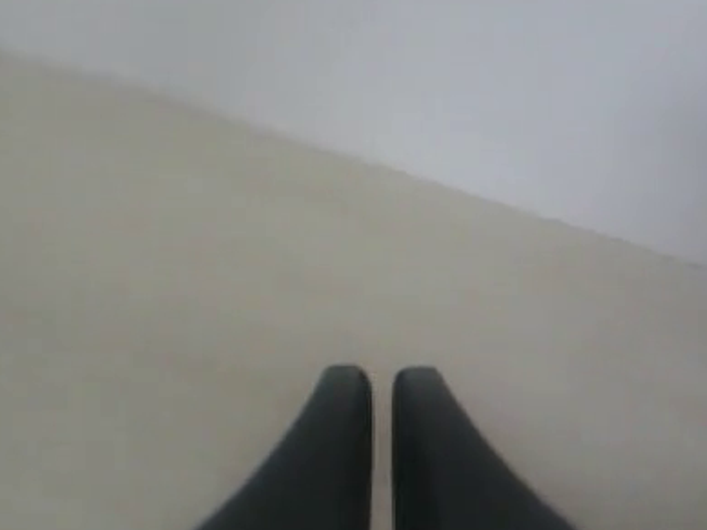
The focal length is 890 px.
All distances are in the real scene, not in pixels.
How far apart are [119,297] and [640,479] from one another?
287mm

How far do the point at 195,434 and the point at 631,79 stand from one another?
0.401 m

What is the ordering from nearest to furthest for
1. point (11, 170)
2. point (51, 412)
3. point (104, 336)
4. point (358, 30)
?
1. point (51, 412)
2. point (104, 336)
3. point (11, 170)
4. point (358, 30)

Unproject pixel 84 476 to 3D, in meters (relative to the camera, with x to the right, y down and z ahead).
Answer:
(-0.107, 0.084, 0.368)

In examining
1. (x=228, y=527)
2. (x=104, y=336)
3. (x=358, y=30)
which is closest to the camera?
(x=228, y=527)

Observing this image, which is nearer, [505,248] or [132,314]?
[132,314]

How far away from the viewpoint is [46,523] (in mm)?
344

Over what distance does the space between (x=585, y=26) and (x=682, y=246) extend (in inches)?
7.65

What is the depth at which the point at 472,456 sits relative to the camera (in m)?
0.090

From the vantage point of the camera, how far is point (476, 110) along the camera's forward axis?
0.658 meters

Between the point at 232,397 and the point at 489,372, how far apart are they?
156mm

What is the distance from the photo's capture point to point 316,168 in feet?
2.248

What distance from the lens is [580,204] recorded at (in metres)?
0.685

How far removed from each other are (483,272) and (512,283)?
21 mm

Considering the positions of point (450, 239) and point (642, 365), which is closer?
point (642, 365)

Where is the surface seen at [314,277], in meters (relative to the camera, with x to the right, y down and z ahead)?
(-0.024, 0.008, 0.547)

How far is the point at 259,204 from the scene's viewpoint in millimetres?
608

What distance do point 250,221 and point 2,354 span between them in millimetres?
205

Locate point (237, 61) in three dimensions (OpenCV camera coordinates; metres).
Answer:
(-0.087, -0.154, 0.672)

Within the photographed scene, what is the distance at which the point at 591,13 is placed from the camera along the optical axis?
1.980 feet

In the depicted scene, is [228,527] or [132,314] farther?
[132,314]

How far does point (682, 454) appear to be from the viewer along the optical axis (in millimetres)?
496

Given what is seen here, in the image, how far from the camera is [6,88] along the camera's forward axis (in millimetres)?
654
